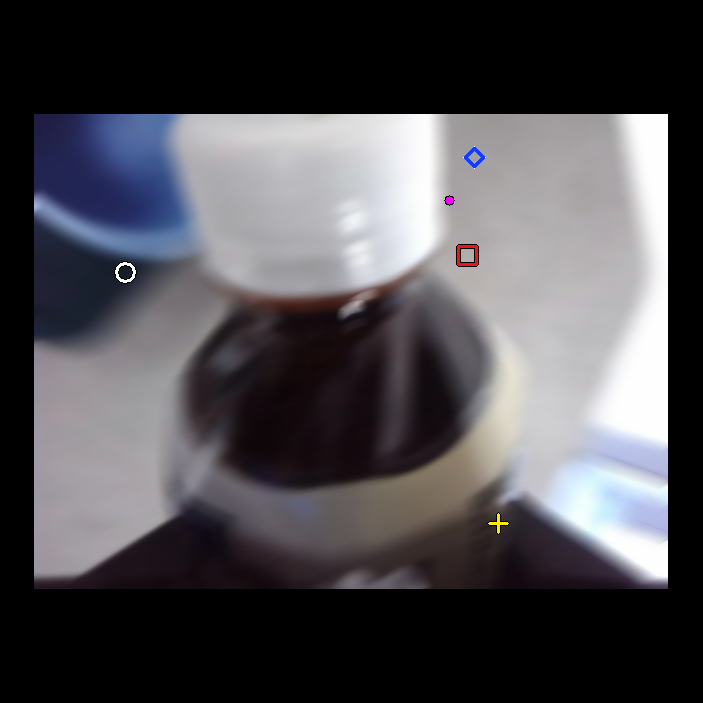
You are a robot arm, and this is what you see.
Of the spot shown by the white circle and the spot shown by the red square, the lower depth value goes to the spot shown by the white circle.
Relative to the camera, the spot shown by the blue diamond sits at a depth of 38.6 cm.
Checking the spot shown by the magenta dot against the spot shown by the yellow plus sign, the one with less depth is the spot shown by the yellow plus sign.
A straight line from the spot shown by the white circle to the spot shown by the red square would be 28.6 cm long.
